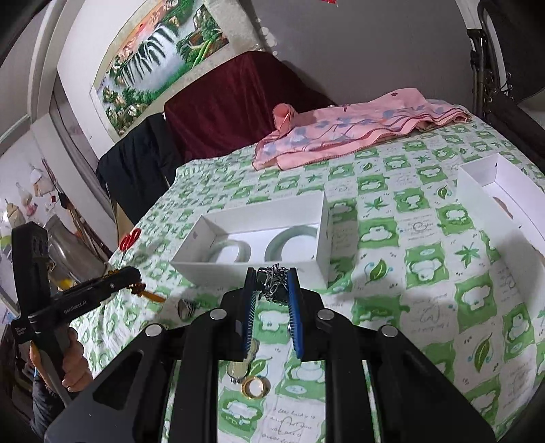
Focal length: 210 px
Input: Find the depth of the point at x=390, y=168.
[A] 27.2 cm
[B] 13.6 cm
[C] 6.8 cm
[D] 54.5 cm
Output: [A] 27.2 cm
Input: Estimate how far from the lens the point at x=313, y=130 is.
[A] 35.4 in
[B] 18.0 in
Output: [B] 18.0 in
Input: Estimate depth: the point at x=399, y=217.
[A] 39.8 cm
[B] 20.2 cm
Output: [B] 20.2 cm
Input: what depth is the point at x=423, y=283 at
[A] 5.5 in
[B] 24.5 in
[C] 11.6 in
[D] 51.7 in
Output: [A] 5.5 in
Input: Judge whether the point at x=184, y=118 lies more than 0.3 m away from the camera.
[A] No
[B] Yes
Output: [B] Yes
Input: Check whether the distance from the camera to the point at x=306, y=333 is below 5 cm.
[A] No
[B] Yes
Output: [A] No
